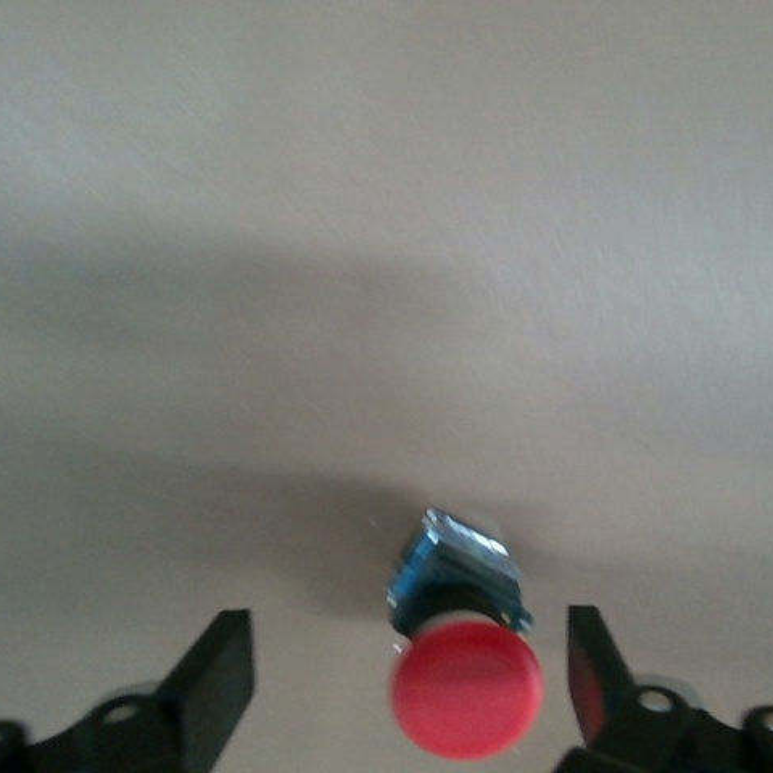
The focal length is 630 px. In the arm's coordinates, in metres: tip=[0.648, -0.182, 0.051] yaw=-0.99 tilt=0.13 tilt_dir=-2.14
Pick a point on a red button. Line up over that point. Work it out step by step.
Red button: at (469, 677)
Going straight down, the gripper lands at: (411, 629)
Error right in the image ≈ 0.014 m
Error up in the image ≈ -0.003 m
Image right, in the arm's axes = (cos(yaw), sin(yaw)) = (cos(-0.99), sin(-0.99)) = (0.549, -0.836)
Image up, in the arm's axes = (-sin(yaw), cos(yaw)) = (0.836, 0.549)
Move = error right * image right + error up * image up = 0.014 * (0.549, -0.836) + (-0.003) * (0.836, 0.549) = (0.005, -0.013) m
New position = tip + move = (0.648, -0.182) + (0.005, -0.013) = (0.653, -0.195) m
Length of the move = sqrt(0.005^2 + (-0.013)^2) = 0.014 m
Lined up already (within 0.02 m)? 0.014 < 0.02, so yes
